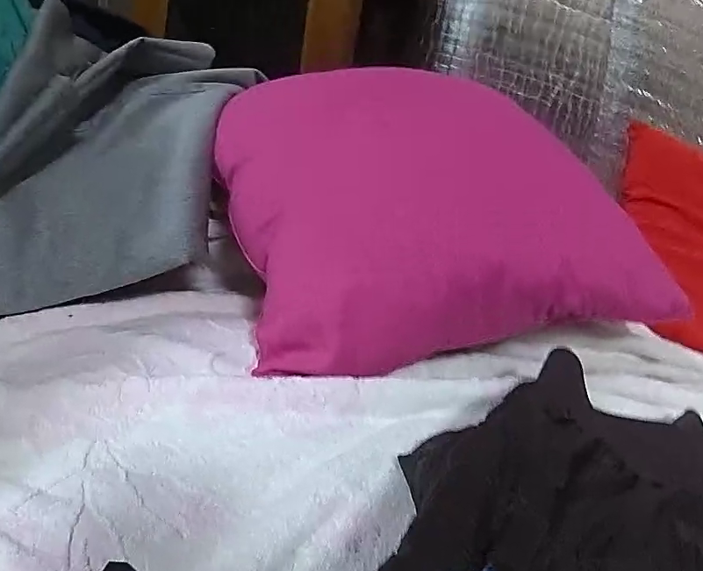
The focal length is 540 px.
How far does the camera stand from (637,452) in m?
0.350

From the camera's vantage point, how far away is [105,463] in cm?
27.3

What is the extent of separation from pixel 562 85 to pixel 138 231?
0.759m

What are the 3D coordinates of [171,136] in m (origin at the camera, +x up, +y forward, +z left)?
(0.156, 0.504, 0.172)

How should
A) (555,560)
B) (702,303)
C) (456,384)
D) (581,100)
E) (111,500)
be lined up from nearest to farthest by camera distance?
(555,560) < (111,500) < (456,384) < (702,303) < (581,100)

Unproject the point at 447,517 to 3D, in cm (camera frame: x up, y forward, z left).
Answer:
(-9.4, 20.5, -4.1)

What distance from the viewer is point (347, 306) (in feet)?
1.249

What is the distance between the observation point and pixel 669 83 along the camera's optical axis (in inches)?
30.54

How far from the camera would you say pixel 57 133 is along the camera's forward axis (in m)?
0.472

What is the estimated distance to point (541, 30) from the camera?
2.733ft

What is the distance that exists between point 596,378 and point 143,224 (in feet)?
1.416

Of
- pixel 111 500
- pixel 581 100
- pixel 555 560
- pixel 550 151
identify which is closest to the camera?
pixel 555 560

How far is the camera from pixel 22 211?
1.413 ft

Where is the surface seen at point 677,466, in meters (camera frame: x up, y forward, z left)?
(-0.120, 0.342, -0.255)

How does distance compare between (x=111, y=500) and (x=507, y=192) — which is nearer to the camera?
(x=111, y=500)

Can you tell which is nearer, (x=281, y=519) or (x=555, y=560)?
(x=555, y=560)

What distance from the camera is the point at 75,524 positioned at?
0.229 meters

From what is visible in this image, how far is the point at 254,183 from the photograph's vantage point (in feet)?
1.484

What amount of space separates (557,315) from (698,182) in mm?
572

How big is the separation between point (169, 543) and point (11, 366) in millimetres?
212

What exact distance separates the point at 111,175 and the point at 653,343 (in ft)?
1.964

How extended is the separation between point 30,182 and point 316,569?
17.47 inches

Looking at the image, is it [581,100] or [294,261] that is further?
[581,100]
